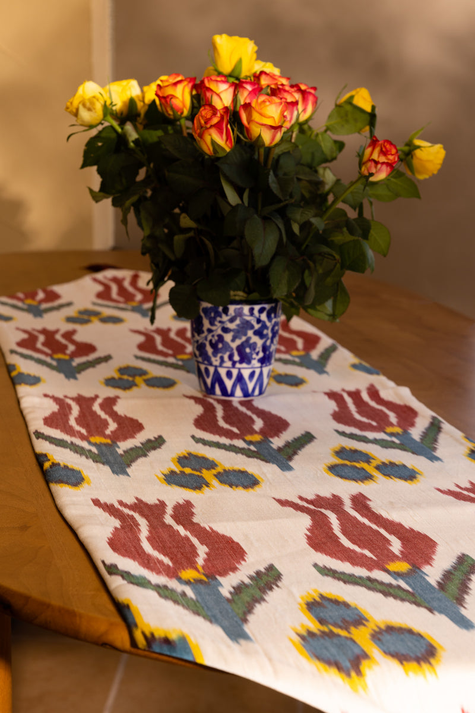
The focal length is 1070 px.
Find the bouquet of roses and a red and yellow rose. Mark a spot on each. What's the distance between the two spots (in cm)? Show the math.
Bouquet of roses: pixel (246, 180), depth ≈ 111.5 cm
Red and yellow rose: pixel (267, 118), depth ≈ 105.3 cm
Gap in the image plane ≈ 5.5 cm
Depth gap = 111.5 − 105.3 = 6.2 cm
Total distance = √(gap in the image plane² + depth gap²) = √(5.5² + 6.2²) = 8.3 cm
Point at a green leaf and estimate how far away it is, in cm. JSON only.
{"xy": [393, 187], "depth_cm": 120.1}
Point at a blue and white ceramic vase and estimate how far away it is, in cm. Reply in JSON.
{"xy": [236, 347], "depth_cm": 123.3}
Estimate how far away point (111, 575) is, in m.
0.89
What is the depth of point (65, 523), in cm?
97.1
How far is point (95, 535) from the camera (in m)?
0.94
